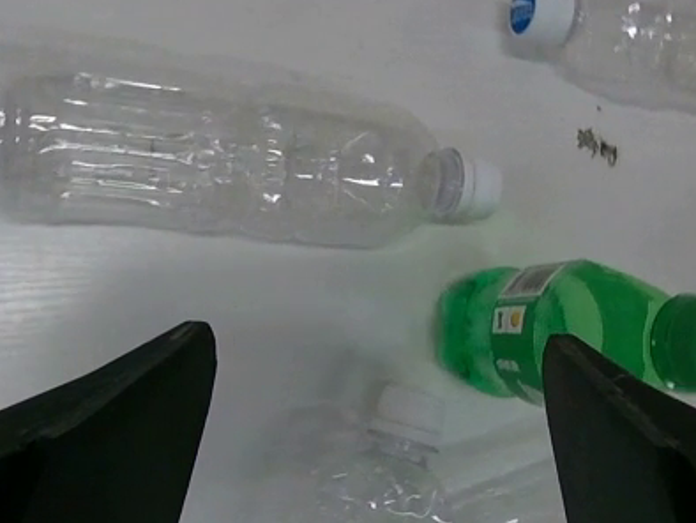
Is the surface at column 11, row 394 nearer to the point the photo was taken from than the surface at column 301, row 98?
Yes
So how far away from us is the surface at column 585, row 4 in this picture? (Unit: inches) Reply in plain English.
13.2 in or so.
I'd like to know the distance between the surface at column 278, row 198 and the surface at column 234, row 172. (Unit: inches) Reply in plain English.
Around 0.9 in.
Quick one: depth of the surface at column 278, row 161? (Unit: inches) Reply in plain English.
Looks like 11.0 in.
